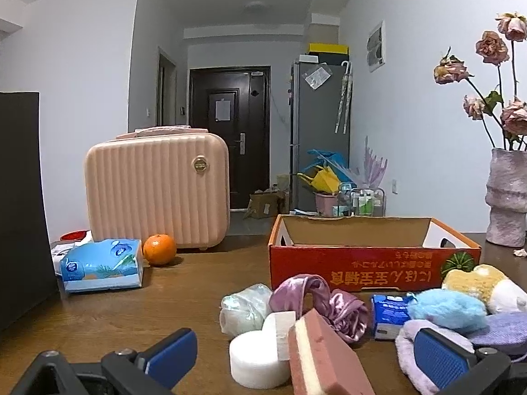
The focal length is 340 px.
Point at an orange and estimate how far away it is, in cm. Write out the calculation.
Position in the image: (160, 249)
Edge pixels: (158, 233), (160, 266)
Size in pixels = sqrt((160 - 158)**2 + (266 - 233)**2) = 33 px
Real size ~ 6.0 cm
Depth = focal length * real size / size in pixels = 340 * 6.0 / 33 = 61.8 cm
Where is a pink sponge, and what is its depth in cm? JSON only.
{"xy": [330, 367], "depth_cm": 21.9}
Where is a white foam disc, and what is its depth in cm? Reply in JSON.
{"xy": [255, 358], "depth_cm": 29.0}
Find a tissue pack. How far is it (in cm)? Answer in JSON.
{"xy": [101, 264], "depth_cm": 46.0}
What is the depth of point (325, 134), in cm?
316.2
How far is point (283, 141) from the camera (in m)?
4.86
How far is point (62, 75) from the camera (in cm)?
216.8
